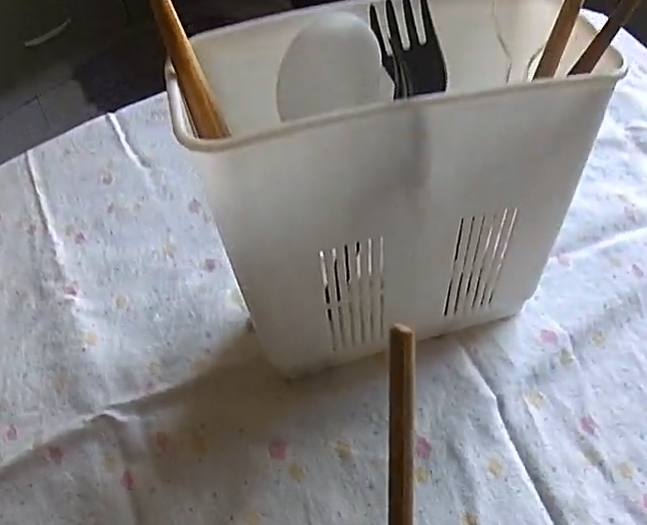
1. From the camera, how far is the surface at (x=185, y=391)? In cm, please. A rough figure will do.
29 cm.
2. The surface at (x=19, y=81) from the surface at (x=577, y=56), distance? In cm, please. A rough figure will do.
183 cm.
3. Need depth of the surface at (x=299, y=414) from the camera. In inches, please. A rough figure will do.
11 in.
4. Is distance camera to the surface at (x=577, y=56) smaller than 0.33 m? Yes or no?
Yes.
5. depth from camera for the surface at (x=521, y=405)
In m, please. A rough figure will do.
0.27 m.
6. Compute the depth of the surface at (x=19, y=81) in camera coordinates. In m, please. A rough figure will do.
1.65 m.
